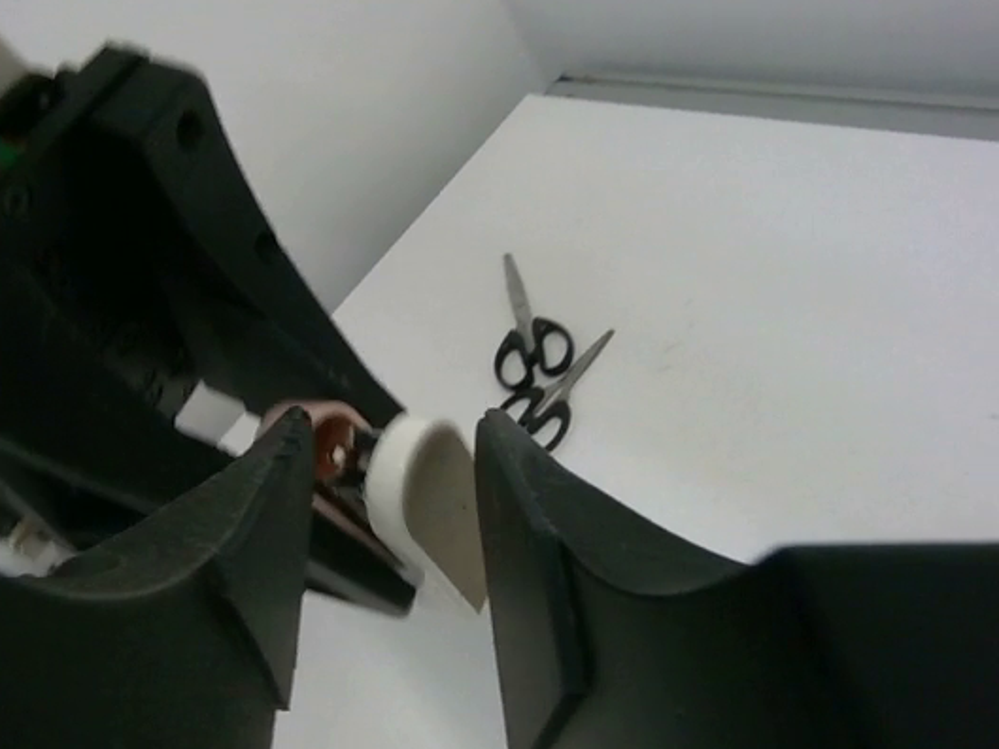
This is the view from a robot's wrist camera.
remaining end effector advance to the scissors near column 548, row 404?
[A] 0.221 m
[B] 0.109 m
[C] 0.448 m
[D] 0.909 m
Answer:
[A] 0.221 m
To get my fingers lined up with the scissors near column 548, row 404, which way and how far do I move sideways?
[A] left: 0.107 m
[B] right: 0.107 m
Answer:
[B] right: 0.107 m
